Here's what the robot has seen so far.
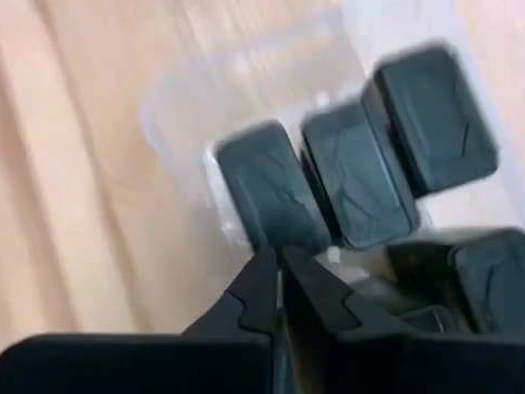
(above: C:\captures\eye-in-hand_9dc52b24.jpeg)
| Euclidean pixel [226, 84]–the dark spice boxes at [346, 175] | 131 mm |
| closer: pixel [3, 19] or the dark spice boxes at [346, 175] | the dark spice boxes at [346, 175] |
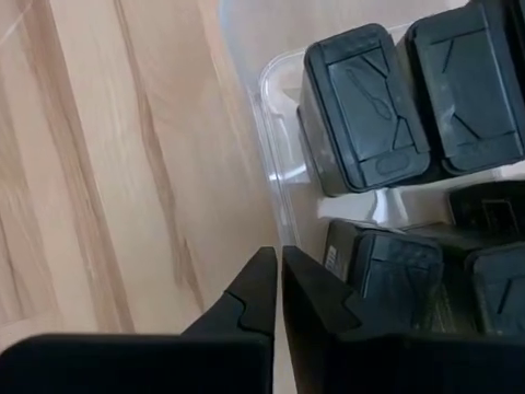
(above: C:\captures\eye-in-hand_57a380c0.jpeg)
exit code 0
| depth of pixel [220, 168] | 215 mm |
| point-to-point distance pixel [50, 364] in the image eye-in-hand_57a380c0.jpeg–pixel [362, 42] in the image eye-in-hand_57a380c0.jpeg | 131 mm |
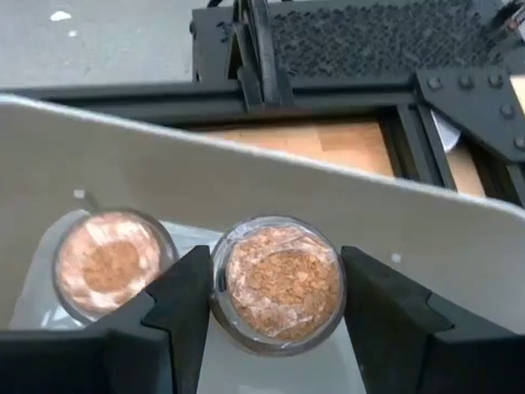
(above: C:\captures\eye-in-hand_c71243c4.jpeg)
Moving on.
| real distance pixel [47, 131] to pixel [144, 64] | 1196 mm |
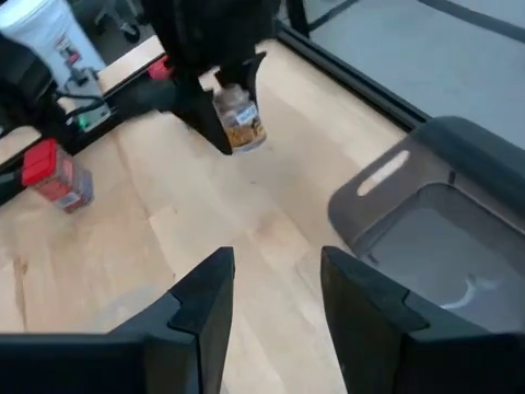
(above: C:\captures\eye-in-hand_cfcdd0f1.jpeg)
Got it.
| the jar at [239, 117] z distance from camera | 329 mm |
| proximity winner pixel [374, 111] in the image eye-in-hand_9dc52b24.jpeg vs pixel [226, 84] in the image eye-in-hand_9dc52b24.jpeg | pixel [374, 111] in the image eye-in-hand_9dc52b24.jpeg |
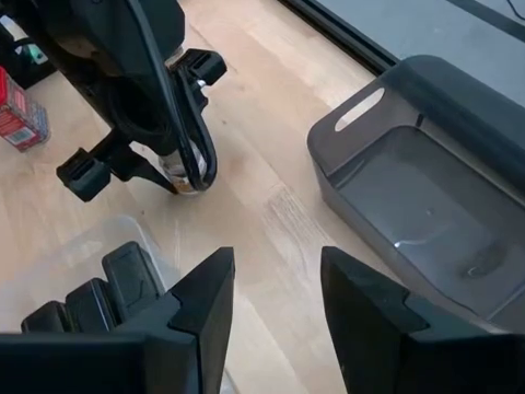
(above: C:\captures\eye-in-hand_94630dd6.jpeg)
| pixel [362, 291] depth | 75 mm |
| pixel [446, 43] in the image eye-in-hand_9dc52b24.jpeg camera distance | 228 mm |
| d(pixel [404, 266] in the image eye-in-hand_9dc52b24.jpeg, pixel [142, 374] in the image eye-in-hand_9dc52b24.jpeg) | 176 mm |
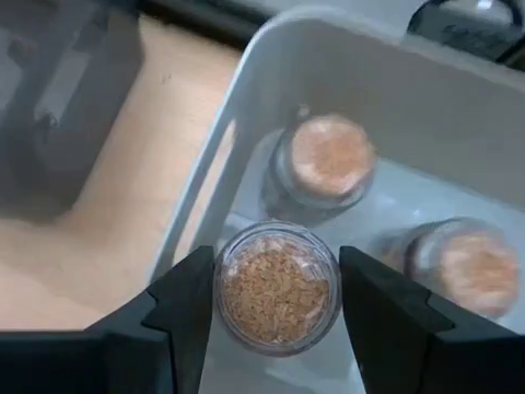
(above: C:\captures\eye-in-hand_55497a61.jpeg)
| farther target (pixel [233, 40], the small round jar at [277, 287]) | pixel [233, 40] |
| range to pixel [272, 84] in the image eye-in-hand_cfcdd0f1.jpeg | 502 mm |
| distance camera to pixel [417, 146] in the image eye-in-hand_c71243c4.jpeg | 192 mm |
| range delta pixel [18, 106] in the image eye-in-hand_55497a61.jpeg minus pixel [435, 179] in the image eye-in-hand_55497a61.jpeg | -60 mm |
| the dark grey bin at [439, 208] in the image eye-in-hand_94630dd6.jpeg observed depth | 325 mm |
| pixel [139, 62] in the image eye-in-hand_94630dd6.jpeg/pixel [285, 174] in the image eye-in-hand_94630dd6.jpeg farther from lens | pixel [285, 174] in the image eye-in-hand_94630dd6.jpeg |
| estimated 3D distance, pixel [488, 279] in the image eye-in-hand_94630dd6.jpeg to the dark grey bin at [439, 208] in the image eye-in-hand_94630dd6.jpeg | 69 mm |
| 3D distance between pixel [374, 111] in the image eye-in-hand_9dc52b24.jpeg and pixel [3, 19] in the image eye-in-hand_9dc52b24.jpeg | 283 mm |
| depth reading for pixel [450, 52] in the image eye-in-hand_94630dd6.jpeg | 1476 mm |
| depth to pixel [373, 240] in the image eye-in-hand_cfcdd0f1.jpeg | 340 mm |
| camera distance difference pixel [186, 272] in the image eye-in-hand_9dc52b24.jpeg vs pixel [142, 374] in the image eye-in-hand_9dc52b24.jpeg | 189 mm |
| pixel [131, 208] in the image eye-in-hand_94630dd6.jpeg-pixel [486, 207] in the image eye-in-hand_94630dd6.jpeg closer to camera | pixel [486, 207] in the image eye-in-hand_94630dd6.jpeg |
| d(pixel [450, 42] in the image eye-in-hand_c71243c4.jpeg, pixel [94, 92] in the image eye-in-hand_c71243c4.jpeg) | 667 mm |
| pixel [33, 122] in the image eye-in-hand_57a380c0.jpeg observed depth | 222 mm |
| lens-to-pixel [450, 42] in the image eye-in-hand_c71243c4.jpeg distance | 639 mm |
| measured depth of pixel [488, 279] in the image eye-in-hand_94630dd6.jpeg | 292 mm |
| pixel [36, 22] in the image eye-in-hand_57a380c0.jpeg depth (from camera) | 224 mm |
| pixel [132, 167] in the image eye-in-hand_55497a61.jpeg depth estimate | 186 mm |
